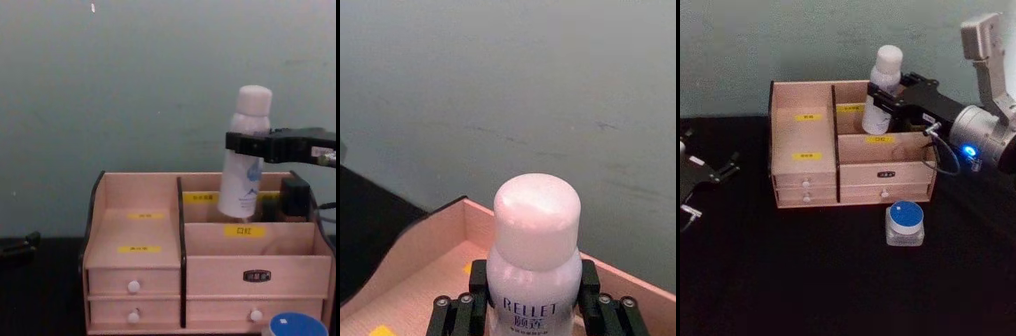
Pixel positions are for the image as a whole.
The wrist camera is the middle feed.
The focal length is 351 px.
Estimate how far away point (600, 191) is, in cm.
38.0
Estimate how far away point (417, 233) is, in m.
0.346
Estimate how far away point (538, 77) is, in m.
0.379
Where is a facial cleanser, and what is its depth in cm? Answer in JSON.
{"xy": [534, 280], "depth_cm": 13.4}
